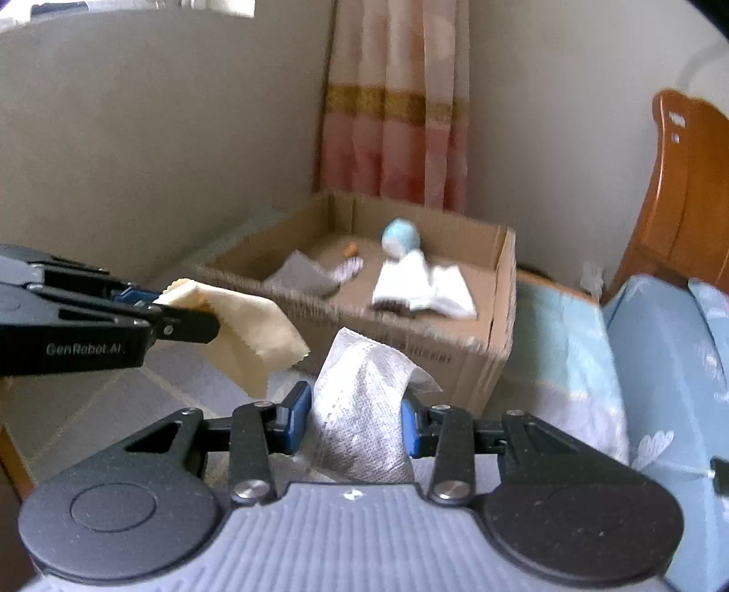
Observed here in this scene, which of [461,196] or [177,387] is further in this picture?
[461,196]

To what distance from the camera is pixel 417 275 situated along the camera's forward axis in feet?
1.157

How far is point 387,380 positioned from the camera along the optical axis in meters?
0.127

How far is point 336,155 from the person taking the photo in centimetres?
72.1

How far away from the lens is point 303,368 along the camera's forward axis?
282mm

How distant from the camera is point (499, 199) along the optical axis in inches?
39.76

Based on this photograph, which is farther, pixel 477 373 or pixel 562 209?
pixel 562 209

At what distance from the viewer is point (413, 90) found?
601 millimetres

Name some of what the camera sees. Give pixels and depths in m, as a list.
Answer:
- cardboard box [456,360]: 0.214 m
- grey cloth [365,401]: 0.122 m
- bed [561,364]: 0.303 m

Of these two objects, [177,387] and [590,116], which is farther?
[590,116]

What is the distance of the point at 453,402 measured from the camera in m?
0.237

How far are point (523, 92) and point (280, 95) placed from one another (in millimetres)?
753

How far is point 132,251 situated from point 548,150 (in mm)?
1112

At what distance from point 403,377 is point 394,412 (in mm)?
15

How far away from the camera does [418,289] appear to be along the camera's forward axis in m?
0.335

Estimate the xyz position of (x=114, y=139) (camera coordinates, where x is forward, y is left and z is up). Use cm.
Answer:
(28.0, 27.5, 20.0)

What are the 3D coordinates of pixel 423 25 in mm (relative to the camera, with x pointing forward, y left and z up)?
(512, -148, 607)

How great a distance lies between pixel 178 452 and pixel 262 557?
0.038 meters
